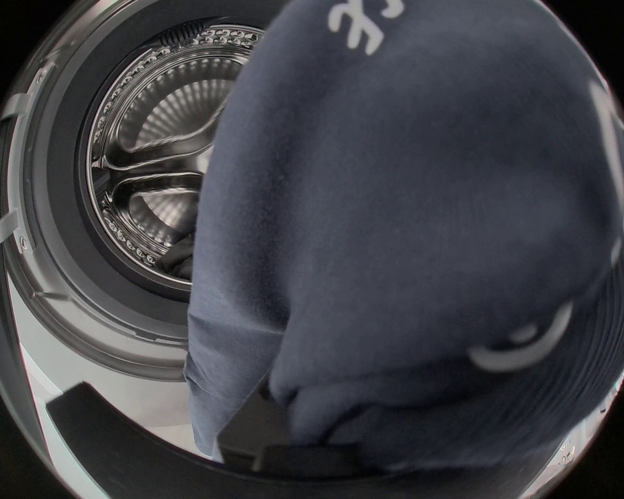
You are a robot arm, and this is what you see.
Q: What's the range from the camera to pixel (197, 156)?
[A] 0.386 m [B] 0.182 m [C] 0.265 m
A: C
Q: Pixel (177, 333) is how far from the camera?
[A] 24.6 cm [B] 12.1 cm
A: B
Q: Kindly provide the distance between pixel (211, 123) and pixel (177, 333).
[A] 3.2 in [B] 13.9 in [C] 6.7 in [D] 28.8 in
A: B
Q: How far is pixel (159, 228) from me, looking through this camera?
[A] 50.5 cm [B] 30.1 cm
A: B
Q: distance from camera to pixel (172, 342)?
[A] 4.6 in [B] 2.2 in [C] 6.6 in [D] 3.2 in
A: A
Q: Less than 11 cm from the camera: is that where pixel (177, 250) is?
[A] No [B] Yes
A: A
